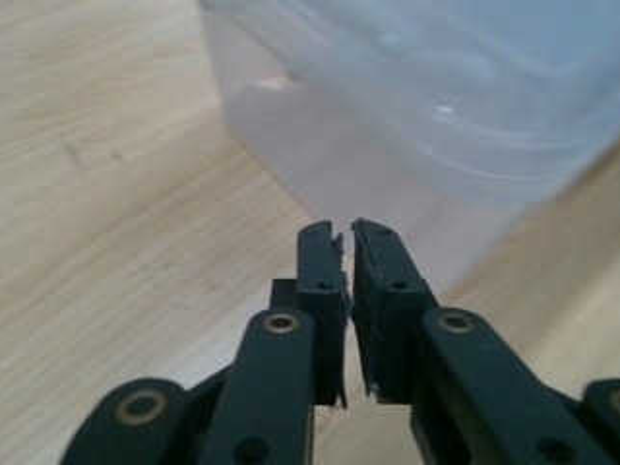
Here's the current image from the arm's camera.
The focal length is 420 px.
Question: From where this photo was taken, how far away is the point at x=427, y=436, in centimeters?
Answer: ~6.9 centimeters

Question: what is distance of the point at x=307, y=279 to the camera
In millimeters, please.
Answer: ~84 millimeters

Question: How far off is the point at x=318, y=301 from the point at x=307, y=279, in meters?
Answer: ~0.006 meters

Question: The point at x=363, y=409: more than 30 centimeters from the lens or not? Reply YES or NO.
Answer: NO

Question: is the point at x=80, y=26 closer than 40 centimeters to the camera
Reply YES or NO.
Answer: YES

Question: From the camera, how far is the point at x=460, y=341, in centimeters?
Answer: ~6.7 centimeters

